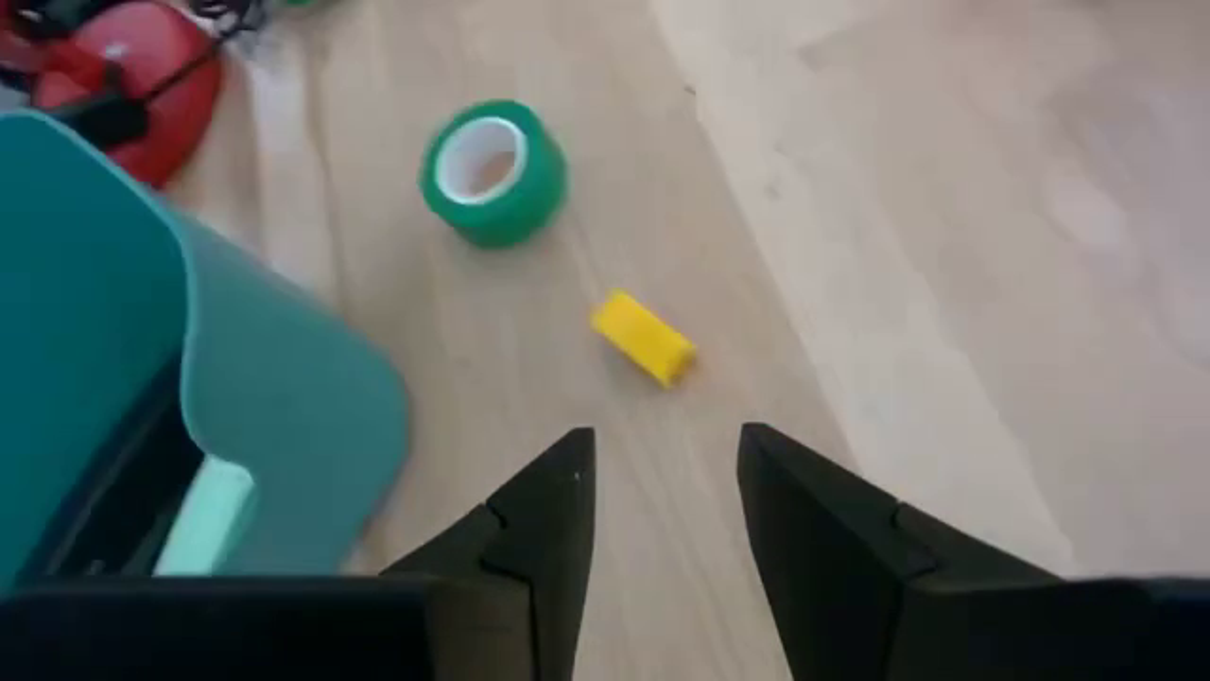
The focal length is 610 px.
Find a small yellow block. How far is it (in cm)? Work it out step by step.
Position in the image: (643, 339)
Edge pixels: (627, 359), (659, 316)
Span in pixels = sqrt((659 - 627)^2 + (359 - 316)^2) = 54 px
Physical span: about 1.9 cm
Depth = focal length * physical span / span in pixels = 610 * 1.9 / 54 = 21.5 cm
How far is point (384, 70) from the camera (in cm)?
34.2
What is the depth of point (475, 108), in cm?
27.5
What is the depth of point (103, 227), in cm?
23.9
